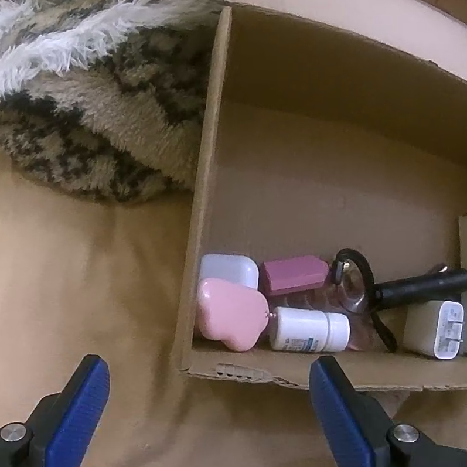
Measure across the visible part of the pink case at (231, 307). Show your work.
True size ≈ 3.1 cm
Edge pixels: (222, 341), (238, 284)
Size in the image = sqrt((238 - 222)^2 + (341 - 284)^2) = 59 px
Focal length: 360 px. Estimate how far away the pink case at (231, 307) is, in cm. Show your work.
Distance = focal length * true size / size in the image = 360 * 3.1 / 59 = 18.9 cm
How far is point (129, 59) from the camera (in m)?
0.209
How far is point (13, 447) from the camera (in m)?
0.066
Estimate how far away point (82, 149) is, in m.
0.239
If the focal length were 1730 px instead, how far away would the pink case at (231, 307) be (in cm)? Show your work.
Distance = focal length * true size / size in the image = 1730 * 3.1 / 59 = 90.9 cm
